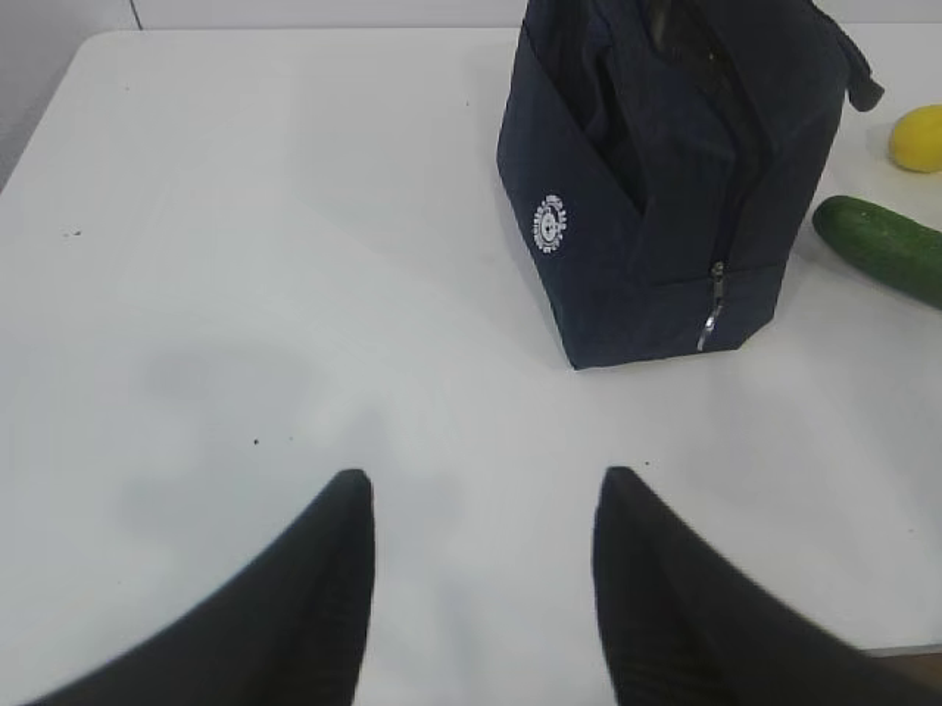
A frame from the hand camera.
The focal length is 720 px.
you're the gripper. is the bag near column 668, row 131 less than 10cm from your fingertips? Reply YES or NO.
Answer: NO.
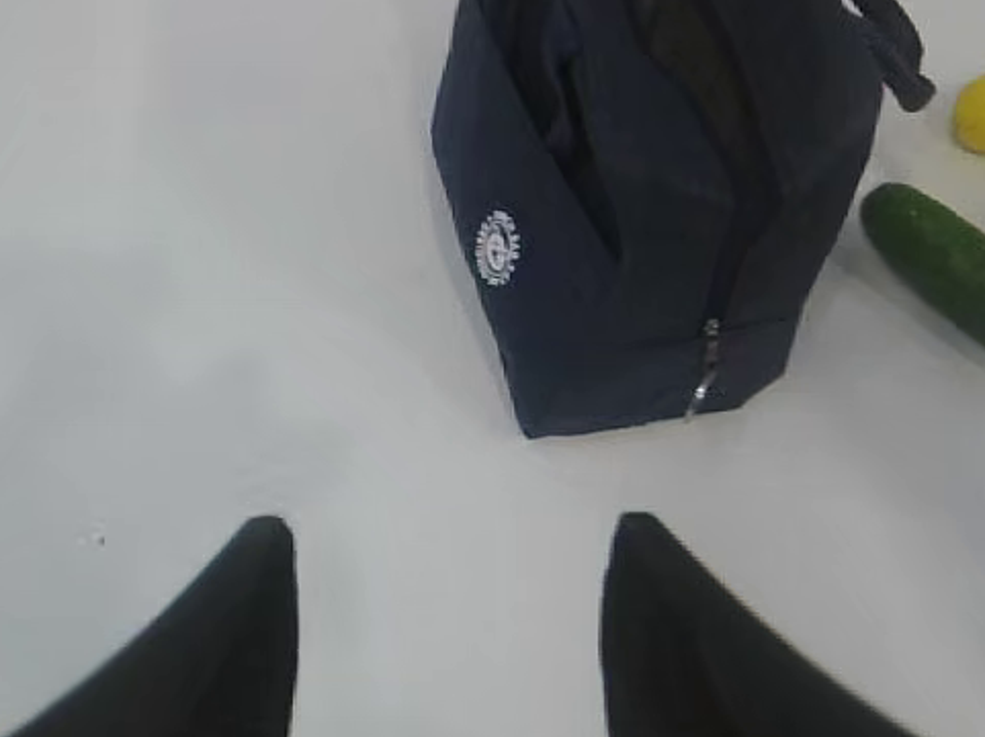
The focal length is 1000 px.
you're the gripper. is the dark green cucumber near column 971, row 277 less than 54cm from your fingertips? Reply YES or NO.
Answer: YES.
